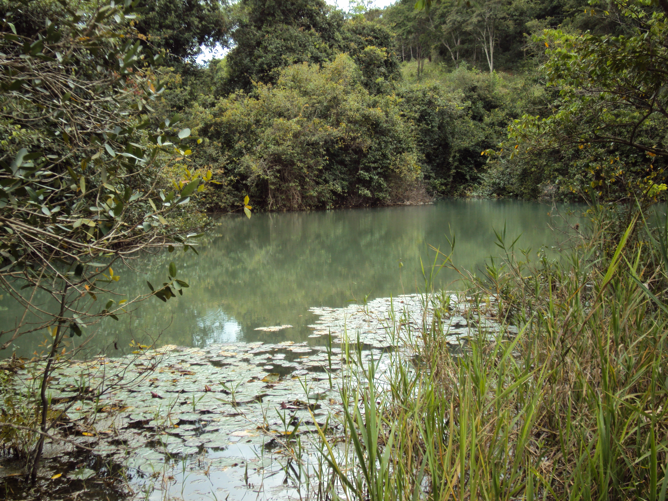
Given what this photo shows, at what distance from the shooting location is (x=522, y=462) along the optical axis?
1.84 m

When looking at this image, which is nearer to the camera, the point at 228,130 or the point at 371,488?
the point at 371,488

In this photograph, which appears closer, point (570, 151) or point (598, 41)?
point (598, 41)

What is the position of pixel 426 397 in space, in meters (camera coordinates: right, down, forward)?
(0.35, 0.56, 1.85)

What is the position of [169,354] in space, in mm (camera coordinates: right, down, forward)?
(-1306, 826, 3850)

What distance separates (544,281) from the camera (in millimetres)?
4020

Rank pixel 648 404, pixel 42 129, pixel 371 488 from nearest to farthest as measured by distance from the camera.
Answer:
pixel 371 488
pixel 648 404
pixel 42 129

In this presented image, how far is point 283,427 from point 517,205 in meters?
17.1

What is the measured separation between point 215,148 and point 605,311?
1520cm

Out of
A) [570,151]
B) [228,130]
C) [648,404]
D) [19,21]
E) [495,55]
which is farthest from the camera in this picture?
[495,55]

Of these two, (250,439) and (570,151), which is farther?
(570,151)

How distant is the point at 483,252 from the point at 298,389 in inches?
227

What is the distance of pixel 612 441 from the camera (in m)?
1.64

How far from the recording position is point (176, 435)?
252 centimetres

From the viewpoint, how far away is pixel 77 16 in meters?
2.08

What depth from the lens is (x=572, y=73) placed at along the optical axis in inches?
178

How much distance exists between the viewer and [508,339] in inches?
133

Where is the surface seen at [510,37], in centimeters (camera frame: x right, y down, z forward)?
(1241, -1494, 3412)

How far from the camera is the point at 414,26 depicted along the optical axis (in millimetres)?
37062

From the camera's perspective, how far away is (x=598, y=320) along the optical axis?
2.20 metres

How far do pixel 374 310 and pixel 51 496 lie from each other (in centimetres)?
338

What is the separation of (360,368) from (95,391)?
1.71m

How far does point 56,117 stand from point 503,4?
36.7m
